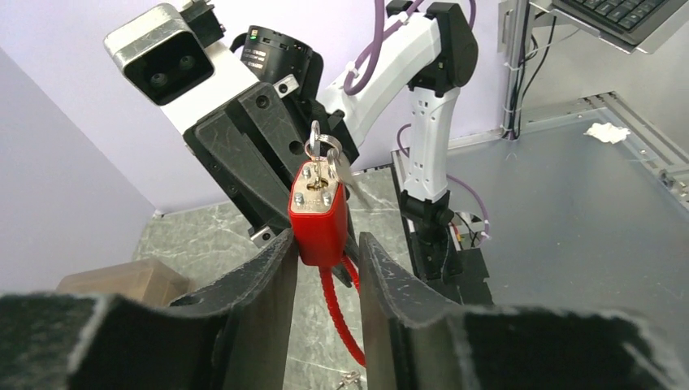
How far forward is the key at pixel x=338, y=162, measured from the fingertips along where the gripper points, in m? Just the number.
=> 0.015
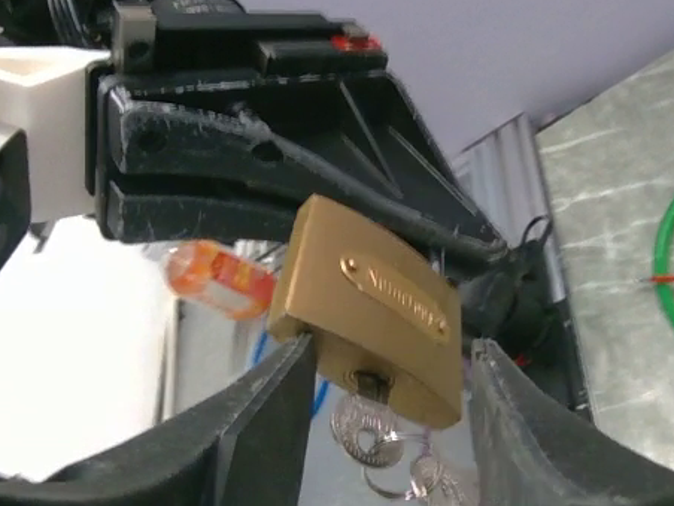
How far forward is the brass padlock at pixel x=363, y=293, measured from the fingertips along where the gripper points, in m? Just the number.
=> 0.021
